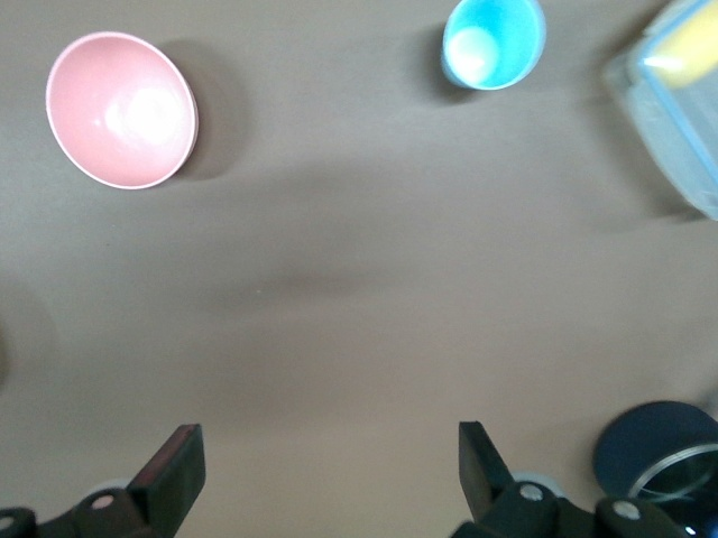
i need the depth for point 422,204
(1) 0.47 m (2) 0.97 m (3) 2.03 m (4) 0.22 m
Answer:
1
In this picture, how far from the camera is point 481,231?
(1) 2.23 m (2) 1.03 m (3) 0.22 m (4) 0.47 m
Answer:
4
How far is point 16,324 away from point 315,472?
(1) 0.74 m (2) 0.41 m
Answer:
2
